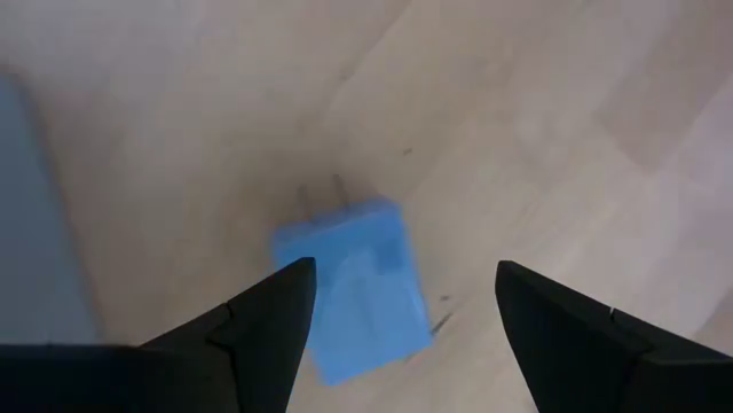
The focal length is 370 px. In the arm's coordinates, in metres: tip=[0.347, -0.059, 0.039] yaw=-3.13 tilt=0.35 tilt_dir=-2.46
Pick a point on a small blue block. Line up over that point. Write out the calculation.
Small blue block: at (356, 286)
Where the gripper would land: (385, 259)
Gap right in the picture ≈ -0.010 m
Gap up in the picture ≈ -0.008 m
Picture right, in the arm's axes = (cos(yaw), sin(yaw)) = (cos(-3.13), sin(-3.13)) = (-1.000, -0.012)
Picture up, in the arm's axes = (-sin(yaw), cos(yaw)) = (0.012, -1.000)
Move = gap right × picture right + gap up × picture up = -0.010 × (-1.000, -0.012) + (-0.008) × (0.012, -1.000) = (0.010, 0.008) m
New position = tip + move = (0.347, -0.059) + (0.010, 0.008) = (0.357, -0.051) m
Length of the move = √(0.010² + 0.008²) = 0.013 m
Lined up before the move (within 0.02 m)? 0.013 < 0.02, so yes
